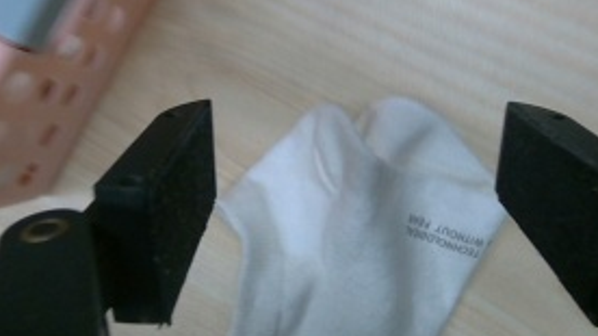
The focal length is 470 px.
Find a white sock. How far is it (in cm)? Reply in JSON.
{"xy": [367, 235], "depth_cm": 17.5}
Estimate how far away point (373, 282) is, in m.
0.17
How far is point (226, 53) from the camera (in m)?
0.18
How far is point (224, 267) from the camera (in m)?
0.18
